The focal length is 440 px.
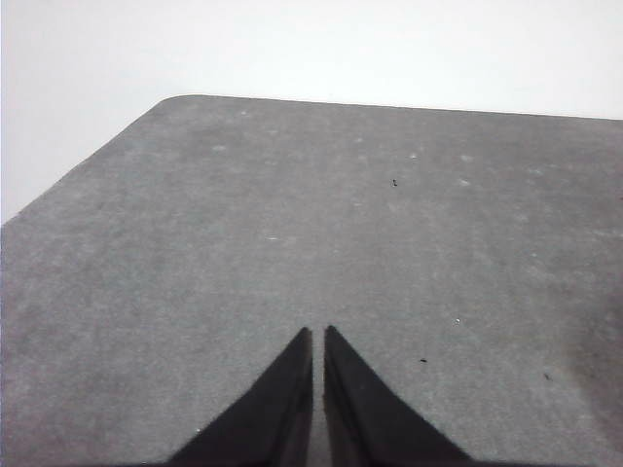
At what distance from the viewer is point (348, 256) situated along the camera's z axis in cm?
36.3

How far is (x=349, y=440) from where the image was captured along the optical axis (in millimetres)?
79

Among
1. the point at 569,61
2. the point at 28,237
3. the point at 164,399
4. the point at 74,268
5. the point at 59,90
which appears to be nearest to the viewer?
the point at 164,399

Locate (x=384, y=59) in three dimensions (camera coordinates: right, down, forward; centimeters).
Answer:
(10.0, -26.7, 67.9)

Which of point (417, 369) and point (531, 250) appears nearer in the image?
point (417, 369)

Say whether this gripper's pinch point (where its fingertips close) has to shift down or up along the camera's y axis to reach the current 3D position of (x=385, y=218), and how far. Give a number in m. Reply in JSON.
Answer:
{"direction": "up", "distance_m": 0.044}

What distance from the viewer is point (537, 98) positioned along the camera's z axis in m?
0.700

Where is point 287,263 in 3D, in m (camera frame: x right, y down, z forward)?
(-0.025, 0.023, 0.352)

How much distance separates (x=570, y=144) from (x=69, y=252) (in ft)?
1.991

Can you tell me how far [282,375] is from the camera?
94mm

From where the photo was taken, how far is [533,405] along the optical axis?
0.818 ft

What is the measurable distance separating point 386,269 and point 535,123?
46.3 centimetres

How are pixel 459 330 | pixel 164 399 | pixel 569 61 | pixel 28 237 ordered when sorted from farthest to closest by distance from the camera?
pixel 569 61 > pixel 28 237 > pixel 459 330 > pixel 164 399

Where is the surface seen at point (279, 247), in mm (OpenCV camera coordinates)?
(-33, 11, 369)

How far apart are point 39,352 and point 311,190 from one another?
27.6 cm

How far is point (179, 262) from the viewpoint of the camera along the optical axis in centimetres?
34.9

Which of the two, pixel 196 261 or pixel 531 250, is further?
pixel 531 250

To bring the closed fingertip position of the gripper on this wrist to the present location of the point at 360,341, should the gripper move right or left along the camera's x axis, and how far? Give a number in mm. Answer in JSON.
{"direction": "right", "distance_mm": 26}

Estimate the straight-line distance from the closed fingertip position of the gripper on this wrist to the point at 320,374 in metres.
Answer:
0.147

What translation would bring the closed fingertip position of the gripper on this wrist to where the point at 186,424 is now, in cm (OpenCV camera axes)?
(-7.0, 6.9, 10.8)

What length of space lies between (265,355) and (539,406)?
0.523 feet

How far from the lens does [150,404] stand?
24.0 cm

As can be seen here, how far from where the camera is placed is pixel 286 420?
8.0 centimetres

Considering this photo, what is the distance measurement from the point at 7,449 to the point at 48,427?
1.9cm

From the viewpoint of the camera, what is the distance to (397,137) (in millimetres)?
601

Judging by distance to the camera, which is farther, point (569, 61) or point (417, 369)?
point (569, 61)

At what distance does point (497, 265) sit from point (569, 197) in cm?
17.2
